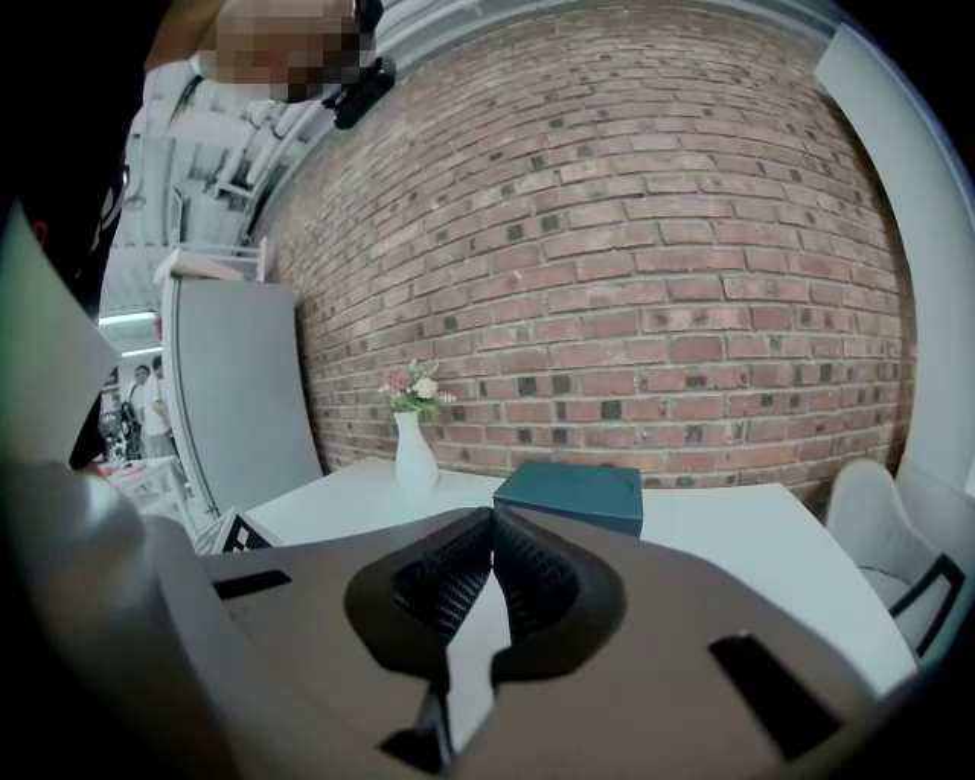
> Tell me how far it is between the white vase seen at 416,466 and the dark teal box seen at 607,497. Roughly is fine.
Straight line: 43 cm.
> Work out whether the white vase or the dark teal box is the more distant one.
The white vase is the farther one.
